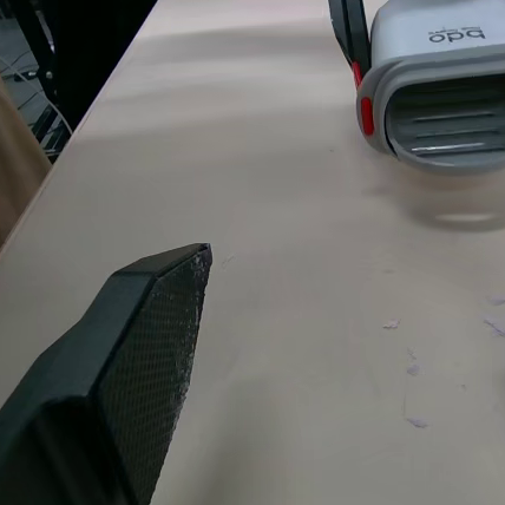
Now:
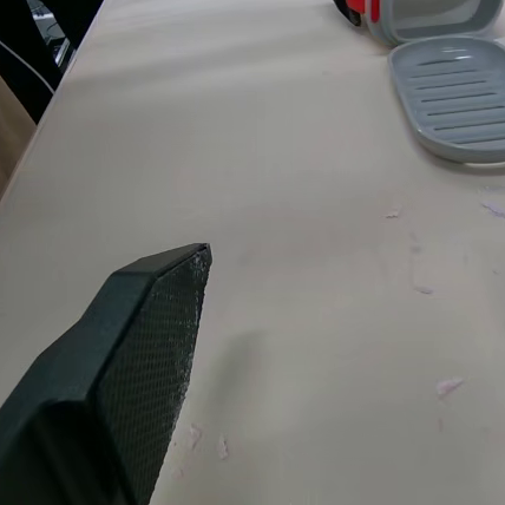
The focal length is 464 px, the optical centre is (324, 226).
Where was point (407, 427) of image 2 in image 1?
out of view
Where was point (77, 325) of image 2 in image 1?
on the gripper
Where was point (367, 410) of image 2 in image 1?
out of view
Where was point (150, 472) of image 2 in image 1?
on the gripper
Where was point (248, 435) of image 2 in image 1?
out of view
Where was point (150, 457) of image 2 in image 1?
on the gripper
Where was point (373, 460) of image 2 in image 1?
out of view
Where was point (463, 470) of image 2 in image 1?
out of view
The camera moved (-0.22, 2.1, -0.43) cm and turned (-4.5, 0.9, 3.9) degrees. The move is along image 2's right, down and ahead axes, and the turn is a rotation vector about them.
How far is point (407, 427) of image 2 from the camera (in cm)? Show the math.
Same point in image 1: out of view, so can't triangulate
Depth ≈ 10.2 cm
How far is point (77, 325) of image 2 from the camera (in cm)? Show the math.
Same point in image 1: it moves with the camera, so can't triangulate
Depth ≈ 6.5 cm
